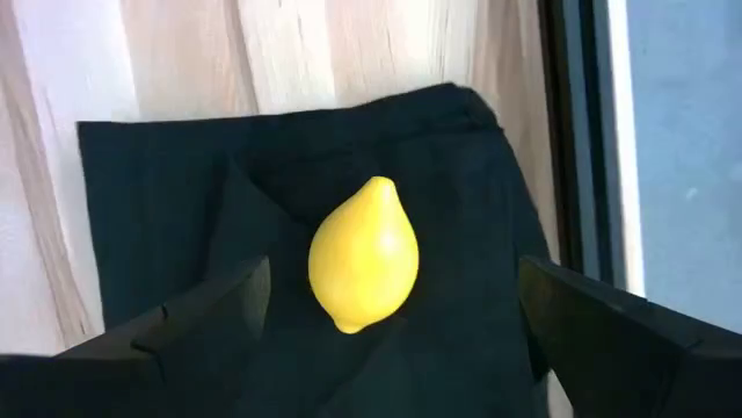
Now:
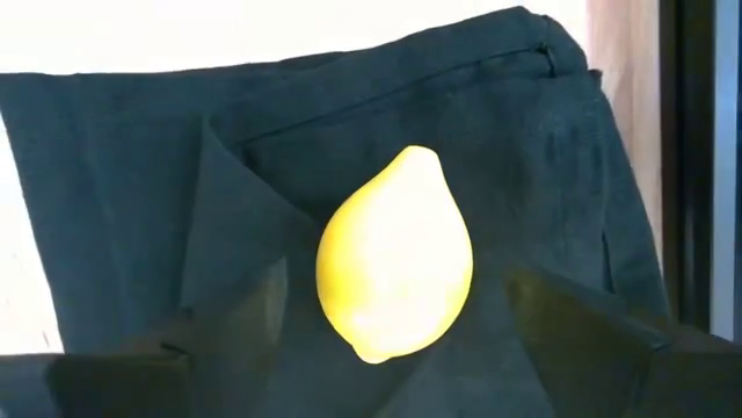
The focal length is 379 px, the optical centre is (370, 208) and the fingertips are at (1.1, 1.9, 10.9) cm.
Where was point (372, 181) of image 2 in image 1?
[349, 200]
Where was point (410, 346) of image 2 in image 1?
[375, 318]
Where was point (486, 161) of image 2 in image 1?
[428, 187]
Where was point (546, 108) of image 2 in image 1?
[469, 152]
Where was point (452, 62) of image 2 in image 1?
[406, 119]
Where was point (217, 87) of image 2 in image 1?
[240, 132]
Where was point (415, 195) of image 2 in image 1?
[378, 209]
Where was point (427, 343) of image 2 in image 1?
[386, 315]
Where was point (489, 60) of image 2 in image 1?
[430, 119]
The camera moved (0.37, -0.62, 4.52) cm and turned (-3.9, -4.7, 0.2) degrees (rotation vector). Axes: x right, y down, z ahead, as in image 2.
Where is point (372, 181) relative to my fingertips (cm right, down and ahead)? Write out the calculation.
Match in image 1: (349, 200)
Lens distortion: small
With the camera's turn undone = (349, 200) rotated by (3.9, 4.7, -0.2) degrees = (380, 174)
Parallax in x = 380 - 372 = 8 px, too small to triangulate
Depth by eye ~ 10.0 cm
Right of the camera = (x - centre x) * depth / focal length = (372 - 370) * 10.0 / 379 = 0.1 cm
Down from the camera = (y - centre y) * depth / focal length = (181 - 208) * 10.0 / 379 = -0.7 cm
Offset = (right, down, depth) - fingertips = (0.1, -0.7, 10.0) - (1.1, 1.9, 10.9) = (-1.0, -2.6, -0.9) cm
Between the fingers? no
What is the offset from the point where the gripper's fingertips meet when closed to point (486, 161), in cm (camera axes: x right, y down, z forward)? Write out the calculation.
Match in image 1: (428, 187)
Lens distortion: small
With the camera's turn undone = (428, 187) rotated by (3.9, 4.7, -0.2) degrees = (461, 160)
Parallax in x = 461 - 486 = -25 px
Pixels from centre = 461 - 370 = 91 px
Depth = (focal length * move right - pixels from centre * move ahead) / parallax = (379 * 0.37 - 91 * 4.52) / (-25) = (140.23 - 411.32) / (-25) = -271.09 / (-25) = 10.8 cm
Right of the camera = (x - centre x) * depth / focal length = (486 - 370) * 10.8 / 379 = 3.3 cm
Down from the camera = (y - centre y) * depth / focal length = (161 - 208) * 10.8 / 379 = -1.3 cm
Offset = (right, down, depth) - fingertips = (3.3, -1.3, 10.8) - (1.1, 1.9, 10.9) = (2.2, -3.2, -0.1) cm
Between the fingers? no
